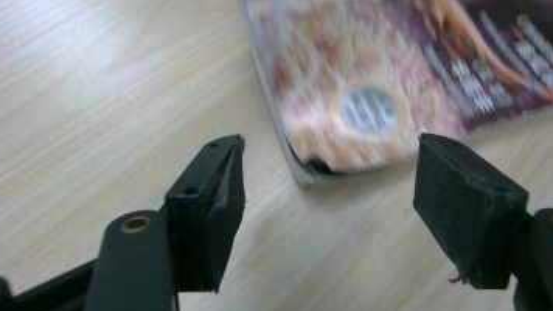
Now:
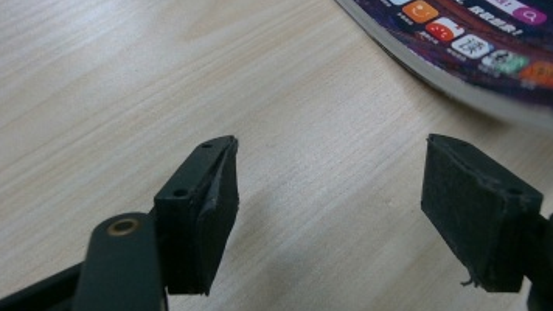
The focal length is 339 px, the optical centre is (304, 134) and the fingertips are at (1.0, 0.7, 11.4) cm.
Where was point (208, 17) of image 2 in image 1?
[132, 50]
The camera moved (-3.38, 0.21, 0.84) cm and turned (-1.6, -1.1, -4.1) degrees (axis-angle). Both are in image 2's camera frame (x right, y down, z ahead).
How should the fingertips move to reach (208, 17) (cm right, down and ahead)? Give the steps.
Match in image 1: (132, 50)
Lens distortion: small
Without the rotation = (132, 50) rotated by (1.6, 1.1, 4.1) degrees = (146, 29)
Parallax in x = 146 - 208 = -62 px
Pixels from centre = 146 - 304 = -158 px
Depth = (focal length * move right - pixels from centre * move ahead) / parallax = (339 * (-3.38) - (-158) * 0.84) / (-62) = (-1145.82 - (-132.72)) / (-62) = -1013.1 / (-62) = 16.3 cm
Right of the camera = (x - centre x) * depth / focal length = (208 - 304) * 16.3 / 339 = -4.6 cm
Down from the camera = (y - centre y) * depth / focal length = (17 - 134) * 16.3 / 339 = -5.6 cm
Offset = (right, down, depth) - fingertips = (-4.6, -5.6, 16.3) - (1.0, 0.7, 11.4) = (-5.6, -6.3, 4.9) cm
Between the fingers? no
